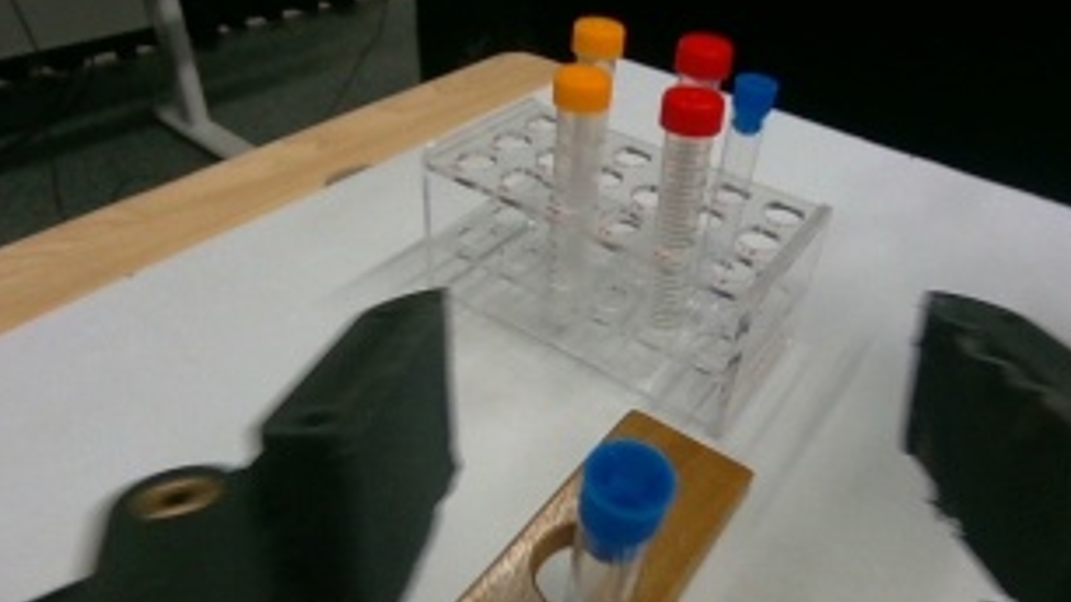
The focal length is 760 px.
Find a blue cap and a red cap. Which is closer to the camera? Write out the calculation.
Blue cap: at (631, 481), depth ≈ 13.1 cm
Red cap: at (691, 110), depth ≈ 24.6 cm
Depths: 13.1 < 24.6
Answer: blue cap
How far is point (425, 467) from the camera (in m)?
0.09
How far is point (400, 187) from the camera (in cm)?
43.5
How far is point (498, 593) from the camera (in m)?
0.15
